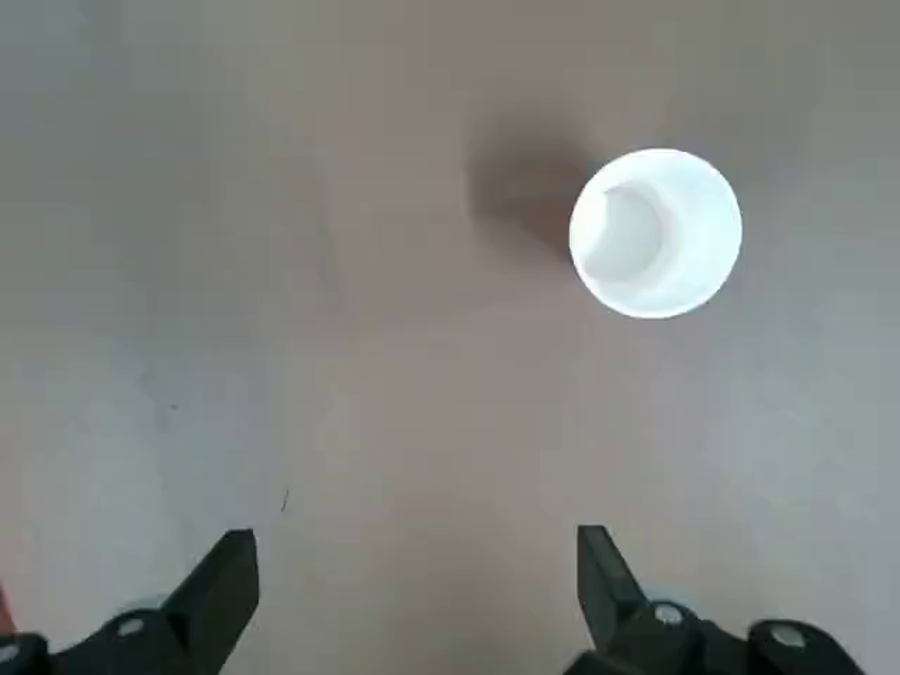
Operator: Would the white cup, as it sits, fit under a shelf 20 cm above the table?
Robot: yes
